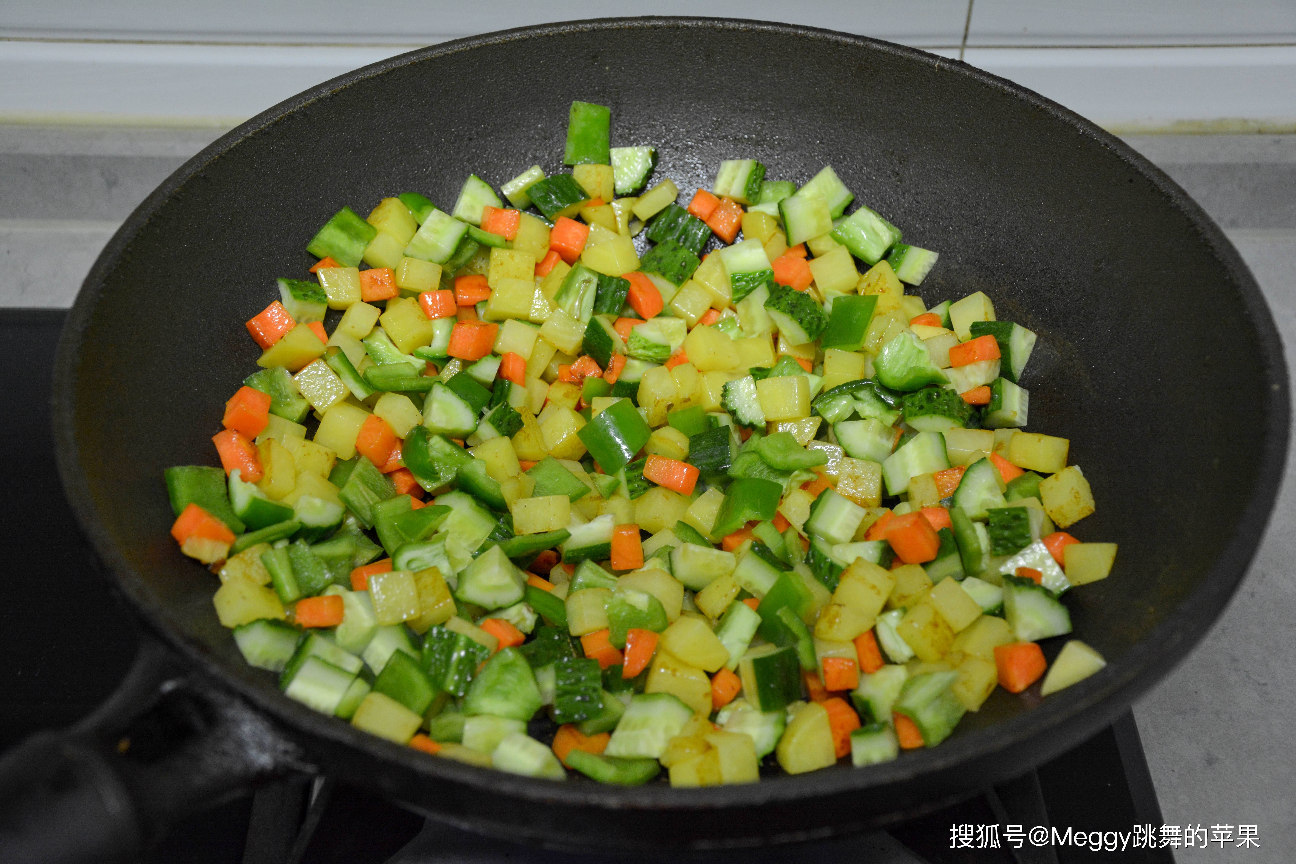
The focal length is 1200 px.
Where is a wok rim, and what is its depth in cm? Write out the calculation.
Pixel: (787, 788)
Edge pixels: (61, 434), (1258, 525)
Apparent size = √((1258 - 61)² + (525 - 434)²) = 1200 px
True size ≈ 31.0 cm
Depth = focal length · true size / apparent size = 1200 · 31.0 / 1200 = 31.0 cm
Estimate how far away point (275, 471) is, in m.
0.402
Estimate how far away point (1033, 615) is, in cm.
37.2
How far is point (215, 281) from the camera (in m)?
0.420
